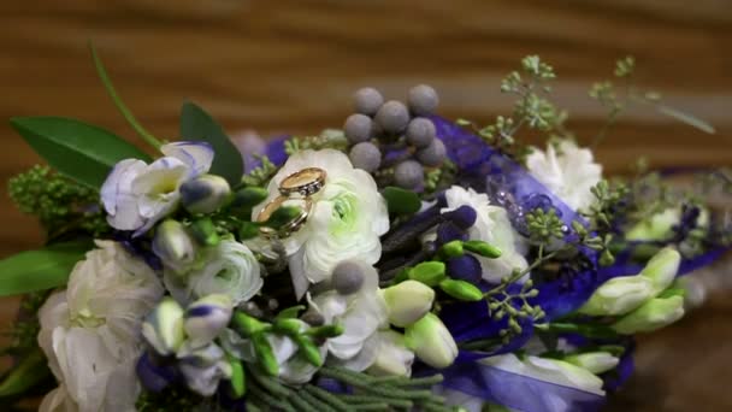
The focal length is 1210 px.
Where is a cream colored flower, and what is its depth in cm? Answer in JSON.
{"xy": [332, 217], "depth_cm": 48.2}
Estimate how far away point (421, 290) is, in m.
0.48
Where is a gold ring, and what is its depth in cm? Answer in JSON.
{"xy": [288, 224], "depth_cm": 47.5}
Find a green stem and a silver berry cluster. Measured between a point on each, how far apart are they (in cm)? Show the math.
Green stem: at (120, 103), depth ≈ 55.5 cm
Silver berry cluster: at (395, 134), depth ≈ 52.6 cm
Offset in the image plane ≈ 12.6 cm
Depth offset = 55.5 - 52.6 = 2.9 cm
Straight-line distance = √(offset in the image plane² + depth offset²) = √(12.6² + 2.9²) = 12.9 cm
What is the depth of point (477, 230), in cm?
50.3
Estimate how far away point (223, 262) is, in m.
0.47
